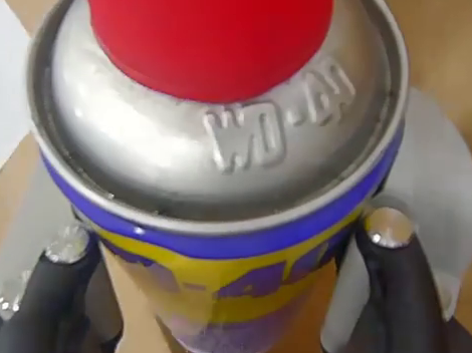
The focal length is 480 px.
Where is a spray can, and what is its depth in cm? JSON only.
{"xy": [218, 85], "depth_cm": 6.8}
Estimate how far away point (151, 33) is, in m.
0.063
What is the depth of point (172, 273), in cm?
8.9
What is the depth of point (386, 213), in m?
0.091
